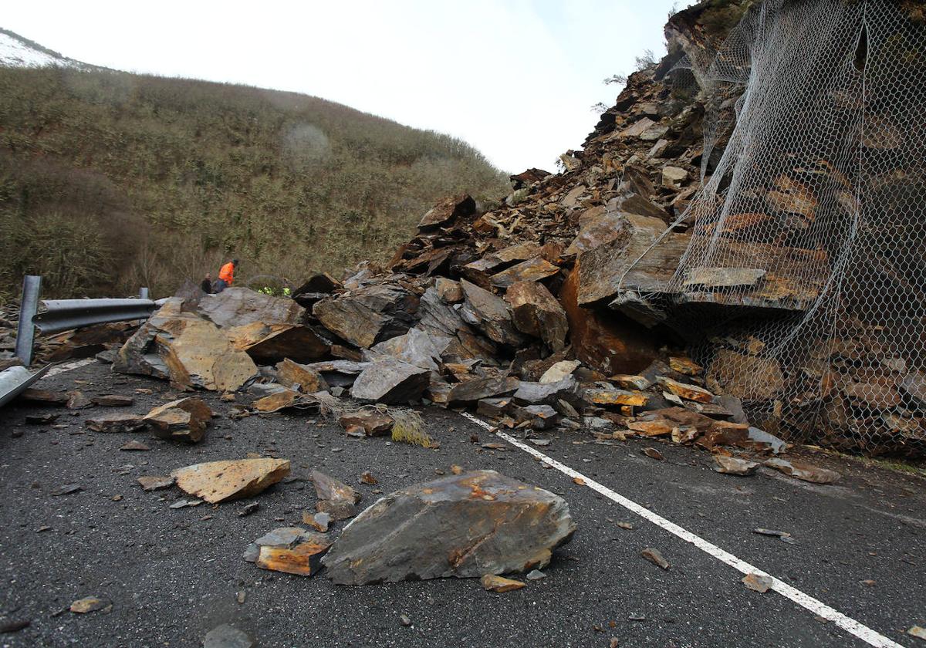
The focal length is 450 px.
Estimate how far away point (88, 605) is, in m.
1.578
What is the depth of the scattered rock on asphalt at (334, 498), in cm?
253.9
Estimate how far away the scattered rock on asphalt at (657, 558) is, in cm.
218.6
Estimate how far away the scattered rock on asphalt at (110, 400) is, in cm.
387.1
